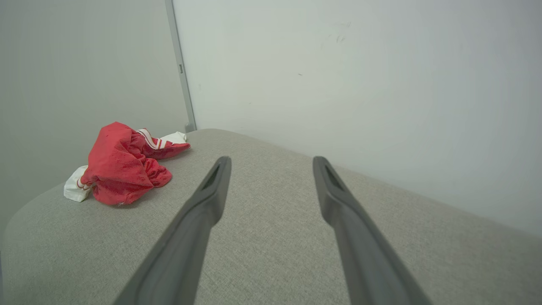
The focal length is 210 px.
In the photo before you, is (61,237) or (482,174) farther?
(482,174)

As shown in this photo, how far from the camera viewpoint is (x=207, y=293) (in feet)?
0.711

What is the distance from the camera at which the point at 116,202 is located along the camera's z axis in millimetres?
323

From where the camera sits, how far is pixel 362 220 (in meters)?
0.072

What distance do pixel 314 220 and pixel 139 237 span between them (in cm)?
24.9

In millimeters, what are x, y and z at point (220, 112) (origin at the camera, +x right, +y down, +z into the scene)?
(-213, -161, 894)

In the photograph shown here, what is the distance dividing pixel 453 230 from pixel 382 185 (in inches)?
4.95

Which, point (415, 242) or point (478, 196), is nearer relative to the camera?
point (415, 242)

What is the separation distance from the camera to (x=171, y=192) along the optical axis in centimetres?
36.0

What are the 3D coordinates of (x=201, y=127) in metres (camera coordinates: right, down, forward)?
(-0.341, -0.114, 1.033)

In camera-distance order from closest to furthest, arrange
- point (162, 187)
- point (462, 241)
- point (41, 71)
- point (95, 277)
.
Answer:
point (95, 277) < point (462, 241) < point (162, 187) < point (41, 71)

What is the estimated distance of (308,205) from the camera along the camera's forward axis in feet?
1.082

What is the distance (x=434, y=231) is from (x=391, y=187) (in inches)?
4.45

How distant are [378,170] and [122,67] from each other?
932 millimetres

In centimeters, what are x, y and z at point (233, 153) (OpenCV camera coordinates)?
(-8.5, 0.9, 49.1)

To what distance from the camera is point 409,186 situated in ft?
1.678

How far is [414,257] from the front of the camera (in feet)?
0.807

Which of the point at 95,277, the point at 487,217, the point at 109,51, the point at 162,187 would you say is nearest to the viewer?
the point at 95,277

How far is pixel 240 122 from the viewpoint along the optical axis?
0.834 metres

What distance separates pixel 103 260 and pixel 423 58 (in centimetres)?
64.7

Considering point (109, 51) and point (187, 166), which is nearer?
point (187, 166)

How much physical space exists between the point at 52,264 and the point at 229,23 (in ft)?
2.457

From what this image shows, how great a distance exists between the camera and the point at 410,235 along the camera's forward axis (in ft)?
0.908
